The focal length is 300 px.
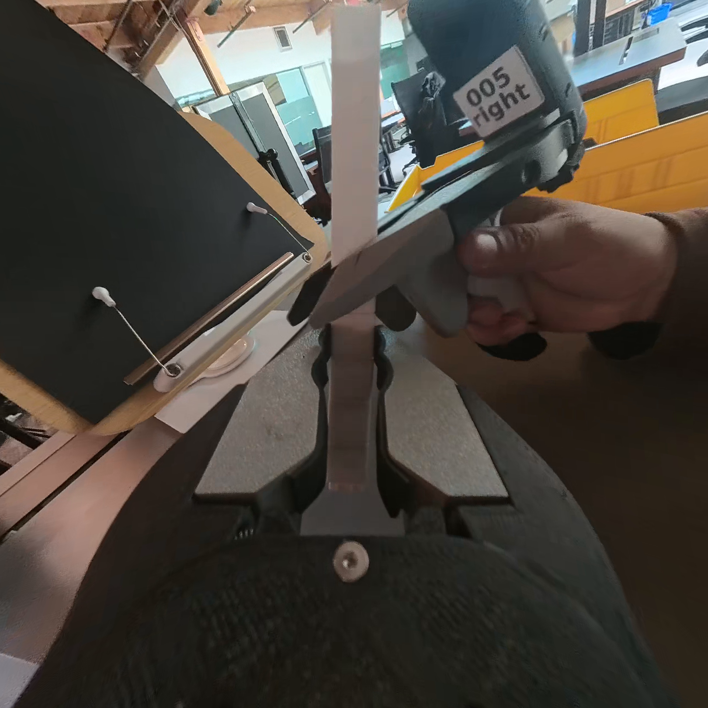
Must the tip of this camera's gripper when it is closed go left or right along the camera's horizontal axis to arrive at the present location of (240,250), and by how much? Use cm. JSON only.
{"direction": "left", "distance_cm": 12.5}

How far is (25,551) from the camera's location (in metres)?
0.282

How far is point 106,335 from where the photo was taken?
0.793 ft

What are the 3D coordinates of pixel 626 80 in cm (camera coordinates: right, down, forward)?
(101.6, -101.9, 110.9)

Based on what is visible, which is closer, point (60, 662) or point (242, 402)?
point (60, 662)

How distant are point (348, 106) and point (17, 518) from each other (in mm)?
505

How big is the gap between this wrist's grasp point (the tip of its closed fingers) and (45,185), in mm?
314

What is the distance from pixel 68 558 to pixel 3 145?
357mm

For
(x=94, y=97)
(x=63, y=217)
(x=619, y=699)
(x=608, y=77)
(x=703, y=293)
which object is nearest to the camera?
(x=619, y=699)

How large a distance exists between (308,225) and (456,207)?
321 mm

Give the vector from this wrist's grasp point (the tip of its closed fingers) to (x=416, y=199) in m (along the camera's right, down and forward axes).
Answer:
(0.035, -0.073, 0.015)

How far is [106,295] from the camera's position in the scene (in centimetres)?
24.3

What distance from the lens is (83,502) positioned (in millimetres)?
306

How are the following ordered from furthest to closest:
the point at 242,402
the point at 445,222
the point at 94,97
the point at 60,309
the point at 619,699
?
the point at 94,97
the point at 60,309
the point at 445,222
the point at 242,402
the point at 619,699

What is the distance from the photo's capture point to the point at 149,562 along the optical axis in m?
0.053

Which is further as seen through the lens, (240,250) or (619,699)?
(240,250)

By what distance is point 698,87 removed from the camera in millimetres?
1432

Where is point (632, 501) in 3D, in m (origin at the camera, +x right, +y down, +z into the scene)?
(0.140, 0.074, 0.149)

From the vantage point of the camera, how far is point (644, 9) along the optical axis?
3255 mm

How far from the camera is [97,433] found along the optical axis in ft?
0.732

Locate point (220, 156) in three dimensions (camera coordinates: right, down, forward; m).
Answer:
(-0.159, -0.236, 0.355)

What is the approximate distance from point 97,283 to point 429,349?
297mm

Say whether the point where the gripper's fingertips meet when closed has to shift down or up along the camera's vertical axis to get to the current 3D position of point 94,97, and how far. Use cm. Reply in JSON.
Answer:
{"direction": "up", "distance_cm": 25.1}

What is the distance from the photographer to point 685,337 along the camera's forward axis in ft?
0.583

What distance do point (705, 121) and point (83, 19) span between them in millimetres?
7416

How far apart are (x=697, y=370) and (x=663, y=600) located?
14.1 centimetres
